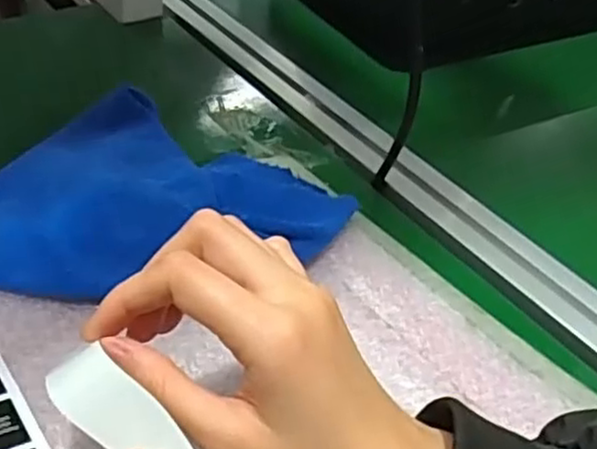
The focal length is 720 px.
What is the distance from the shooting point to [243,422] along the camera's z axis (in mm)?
222

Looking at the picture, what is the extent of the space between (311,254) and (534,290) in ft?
0.432

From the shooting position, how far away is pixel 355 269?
1.267ft

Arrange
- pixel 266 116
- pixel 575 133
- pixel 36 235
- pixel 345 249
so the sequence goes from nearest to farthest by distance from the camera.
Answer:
pixel 36 235, pixel 345 249, pixel 266 116, pixel 575 133

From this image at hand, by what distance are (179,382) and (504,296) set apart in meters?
0.238

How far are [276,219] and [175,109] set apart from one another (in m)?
0.279

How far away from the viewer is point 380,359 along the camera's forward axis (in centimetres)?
34.6

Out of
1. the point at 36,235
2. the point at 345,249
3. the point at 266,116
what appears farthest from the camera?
the point at 266,116

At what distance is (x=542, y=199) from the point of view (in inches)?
41.11

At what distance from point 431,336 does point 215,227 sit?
158mm

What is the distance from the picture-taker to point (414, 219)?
0.452m

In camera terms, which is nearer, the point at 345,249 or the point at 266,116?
the point at 345,249

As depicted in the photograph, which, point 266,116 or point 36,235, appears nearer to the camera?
point 36,235

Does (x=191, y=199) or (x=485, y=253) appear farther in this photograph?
(x=485, y=253)

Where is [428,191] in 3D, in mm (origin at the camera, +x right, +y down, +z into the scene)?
(83, -21, 470)

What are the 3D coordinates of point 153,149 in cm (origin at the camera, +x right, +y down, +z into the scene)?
(-8.5, -4.4, 42.3)

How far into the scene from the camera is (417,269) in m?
0.399

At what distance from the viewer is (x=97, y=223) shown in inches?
14.54

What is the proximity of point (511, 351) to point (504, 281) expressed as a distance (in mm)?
64

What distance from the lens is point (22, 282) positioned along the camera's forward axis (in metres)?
0.343

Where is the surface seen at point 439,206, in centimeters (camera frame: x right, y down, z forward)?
(8.9, -1.1, 46.1)

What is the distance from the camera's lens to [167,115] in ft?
2.057

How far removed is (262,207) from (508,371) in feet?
0.497
